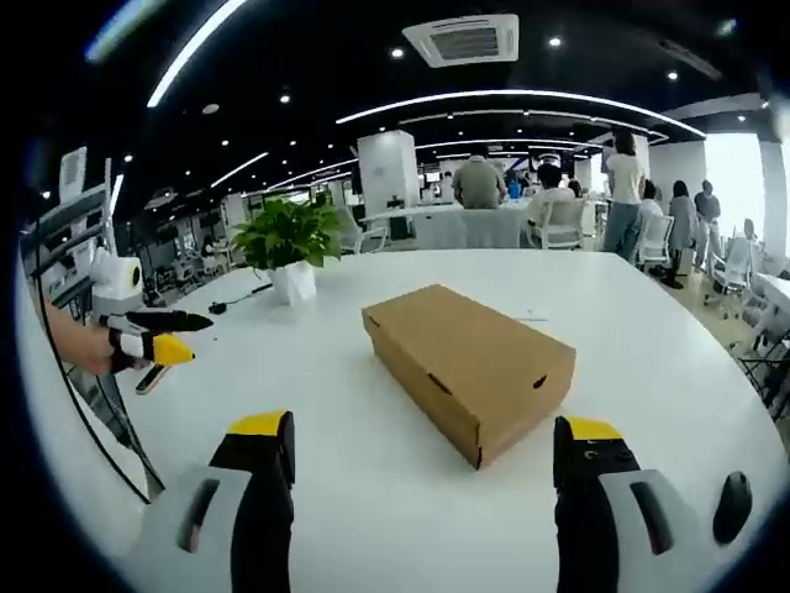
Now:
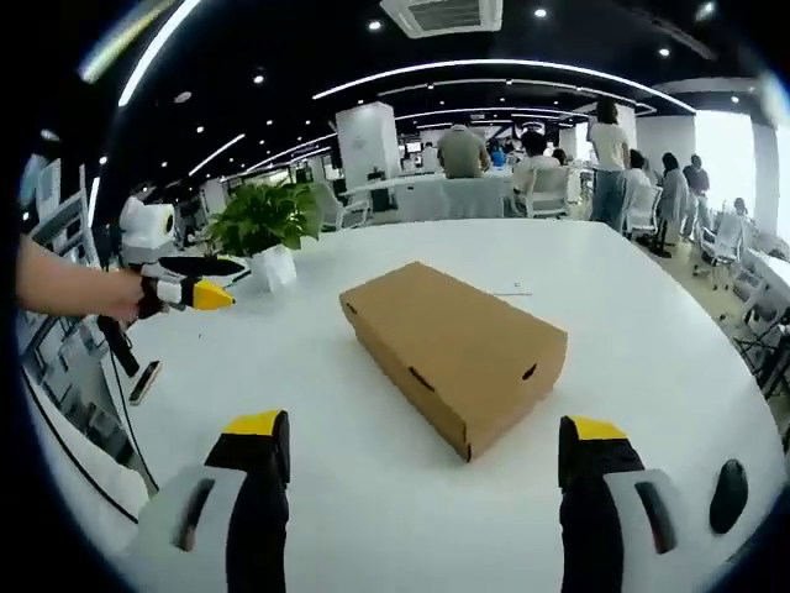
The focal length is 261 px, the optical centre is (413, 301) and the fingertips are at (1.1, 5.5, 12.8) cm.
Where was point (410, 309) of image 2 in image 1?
[430, 324]
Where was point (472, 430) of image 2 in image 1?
[484, 433]
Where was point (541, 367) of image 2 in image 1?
[550, 378]
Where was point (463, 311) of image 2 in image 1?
[480, 328]
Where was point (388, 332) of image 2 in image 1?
[408, 344]
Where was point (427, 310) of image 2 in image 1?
[446, 326]
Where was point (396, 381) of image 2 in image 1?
[412, 390]
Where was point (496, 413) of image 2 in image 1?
[508, 418]
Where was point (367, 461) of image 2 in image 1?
[377, 465]
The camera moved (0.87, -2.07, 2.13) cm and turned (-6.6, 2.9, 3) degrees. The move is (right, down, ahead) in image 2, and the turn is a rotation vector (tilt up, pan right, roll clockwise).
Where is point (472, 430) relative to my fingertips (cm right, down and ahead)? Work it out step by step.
Same point in image 1: (484, 433)
Lens distortion: large, but it mostly cancels out here
Corrected for the turn = (484, 433) rotated by (6.6, -2.9, -3) degrees = (473, 393)
Parallax in y = 393 − 430 = -37 px
Pixels from centre = 393 − 301 = 92 px
Depth = (focal length × move down − pixels from centre × move ahead) / parallax = (261 × (-2.07) − 92 × 2.13) / (-37) = (-540.27 − 195.96) / (-37) = -736.23 / (-37) = 19.9 cm
Right of the camera ≈ 4.9 cm
Down from the camera ≈ 11.0 cm
Offset = (right, down, depth) − fingertips = (4.9, 11.0, 19.9) − (1.1, 5.5, 12.8) = (3.8, 5.5, 7.1) cm
Between the fingers? no
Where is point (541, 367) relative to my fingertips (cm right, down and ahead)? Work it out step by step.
Same point in image 1: (550, 378)
Lens distortion: too large to triangulate
Estimated depth ≈ 23.7 cm
Right of the camera ≈ 12.9 cm
Down from the camera ≈ 6.7 cm
Offset = (right, down, depth) − fingertips = (12.9, 6.7, 23.7) − (1.1, 5.5, 12.8) = (11.8, 1.2, 10.9) cm
Between the fingers? no
